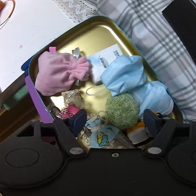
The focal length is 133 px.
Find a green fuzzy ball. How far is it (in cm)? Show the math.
Location: (121, 109)
Opposite edges: (105, 110), (138, 111)
Size in the image = √((138 - 105)² + (111 - 110)²) = 33 px
Real size ≈ 5.4 cm
Depth = focal length · real size / size in the image = 133 · 5.4 / 33 = 21.8 cm
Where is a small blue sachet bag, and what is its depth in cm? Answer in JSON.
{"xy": [102, 133], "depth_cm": 20.0}
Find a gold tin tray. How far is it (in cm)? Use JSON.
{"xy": [96, 36], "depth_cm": 27.5}
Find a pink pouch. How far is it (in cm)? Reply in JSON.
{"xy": [55, 71], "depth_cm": 20.0}
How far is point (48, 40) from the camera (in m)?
0.285
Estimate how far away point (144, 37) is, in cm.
23.1
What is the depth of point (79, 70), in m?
0.210
